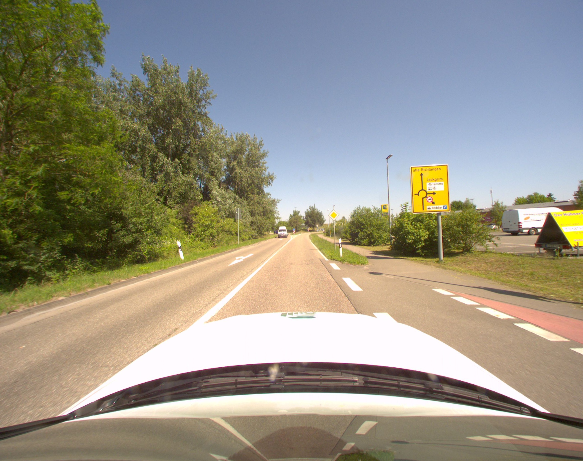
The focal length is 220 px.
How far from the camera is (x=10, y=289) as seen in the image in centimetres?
659

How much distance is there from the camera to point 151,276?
7.48 metres

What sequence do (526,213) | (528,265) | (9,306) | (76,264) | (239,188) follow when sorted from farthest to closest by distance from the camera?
(239,188) > (526,213) > (76,264) > (528,265) > (9,306)

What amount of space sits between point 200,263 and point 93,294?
520 centimetres

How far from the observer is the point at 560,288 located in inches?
212

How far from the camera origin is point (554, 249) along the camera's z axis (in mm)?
9661

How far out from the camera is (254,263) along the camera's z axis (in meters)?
9.94

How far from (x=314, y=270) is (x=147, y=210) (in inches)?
354

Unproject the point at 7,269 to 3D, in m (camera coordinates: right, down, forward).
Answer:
(-8.34, 1.14, 6.30)

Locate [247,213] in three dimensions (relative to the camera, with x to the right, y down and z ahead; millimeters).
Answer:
(-7385, -2306, 33512)

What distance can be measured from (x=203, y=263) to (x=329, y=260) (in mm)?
6222

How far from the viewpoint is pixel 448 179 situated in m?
10.1

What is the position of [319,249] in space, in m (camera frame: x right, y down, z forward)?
(1.80, 1.49, 16.19)

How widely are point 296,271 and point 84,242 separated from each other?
28.4 ft

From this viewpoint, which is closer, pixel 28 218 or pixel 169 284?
pixel 169 284

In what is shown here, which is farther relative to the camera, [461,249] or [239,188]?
[239,188]

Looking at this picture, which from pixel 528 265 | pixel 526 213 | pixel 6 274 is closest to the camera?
pixel 6 274

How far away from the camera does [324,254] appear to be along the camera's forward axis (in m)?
13.0

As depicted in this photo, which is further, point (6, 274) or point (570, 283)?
point (6, 274)

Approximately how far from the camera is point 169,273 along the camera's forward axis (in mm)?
8167

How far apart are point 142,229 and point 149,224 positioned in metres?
0.70

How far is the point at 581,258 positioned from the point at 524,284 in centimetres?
447

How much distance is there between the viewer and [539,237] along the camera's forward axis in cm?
974
